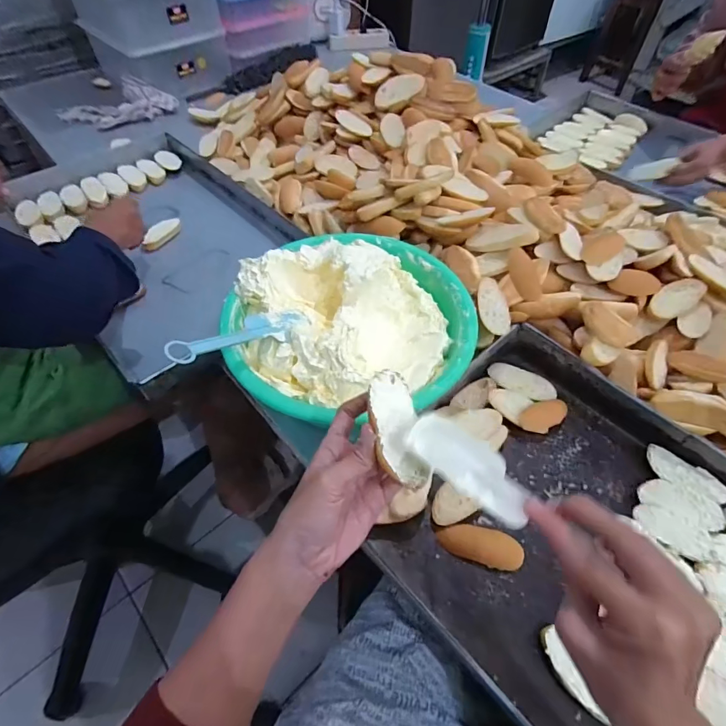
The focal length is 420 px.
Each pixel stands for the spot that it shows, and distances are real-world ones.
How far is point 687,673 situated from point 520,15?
2707 mm

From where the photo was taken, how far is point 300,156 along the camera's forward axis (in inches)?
32.87

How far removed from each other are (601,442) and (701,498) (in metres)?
0.113

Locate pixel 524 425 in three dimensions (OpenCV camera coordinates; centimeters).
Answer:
(20.4, 7.9, 52.9)

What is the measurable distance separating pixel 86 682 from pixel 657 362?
1153 mm

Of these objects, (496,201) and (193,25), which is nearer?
(496,201)

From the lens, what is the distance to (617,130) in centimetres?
101.1

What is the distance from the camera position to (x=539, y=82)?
7.588 feet

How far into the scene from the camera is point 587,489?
503 mm

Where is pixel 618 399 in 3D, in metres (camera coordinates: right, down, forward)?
(0.317, 0.045, 0.520)

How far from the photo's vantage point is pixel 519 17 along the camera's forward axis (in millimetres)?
2080

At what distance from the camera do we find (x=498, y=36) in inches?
82.17

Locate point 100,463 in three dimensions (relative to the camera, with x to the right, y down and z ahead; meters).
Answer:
(-0.399, 0.153, 0.638)

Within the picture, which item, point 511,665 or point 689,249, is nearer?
point 511,665

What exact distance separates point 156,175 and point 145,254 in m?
0.269

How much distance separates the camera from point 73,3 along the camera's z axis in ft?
3.650

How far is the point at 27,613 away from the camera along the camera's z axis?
923 millimetres

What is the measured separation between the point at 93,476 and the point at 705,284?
36.52 inches

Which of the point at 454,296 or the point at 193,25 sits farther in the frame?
the point at 193,25

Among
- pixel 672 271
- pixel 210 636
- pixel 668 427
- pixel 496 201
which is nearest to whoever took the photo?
pixel 210 636

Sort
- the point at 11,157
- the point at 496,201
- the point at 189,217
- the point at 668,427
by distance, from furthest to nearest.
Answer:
1. the point at 11,157
2. the point at 189,217
3. the point at 496,201
4. the point at 668,427

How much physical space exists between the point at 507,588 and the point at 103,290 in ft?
1.885

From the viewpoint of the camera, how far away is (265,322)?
49.2cm
